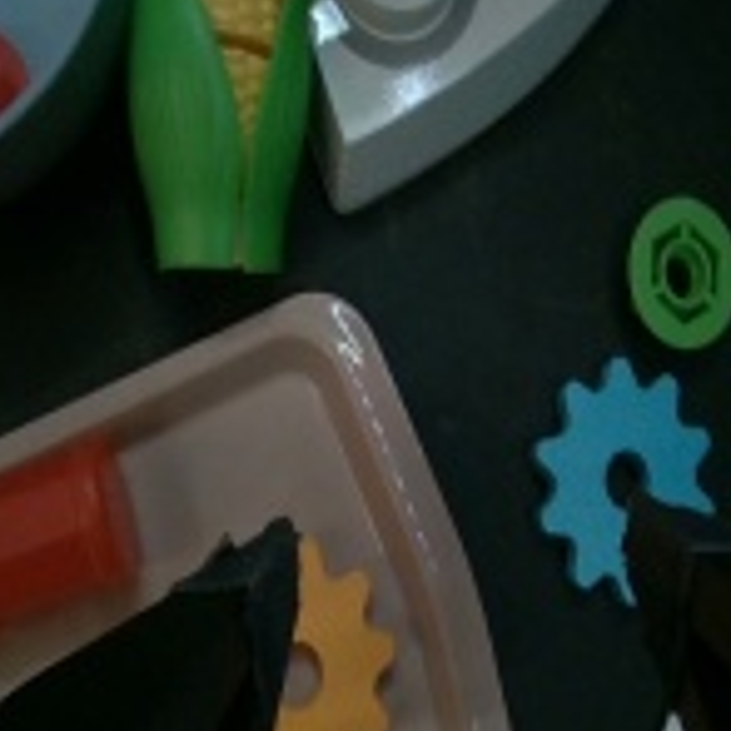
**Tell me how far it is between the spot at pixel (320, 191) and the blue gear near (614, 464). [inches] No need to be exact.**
4 in

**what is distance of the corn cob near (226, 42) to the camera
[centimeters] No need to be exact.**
20 cm

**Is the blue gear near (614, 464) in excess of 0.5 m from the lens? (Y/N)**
N

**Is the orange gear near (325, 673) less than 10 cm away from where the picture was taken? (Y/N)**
N

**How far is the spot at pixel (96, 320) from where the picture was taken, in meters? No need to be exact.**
0.22 m

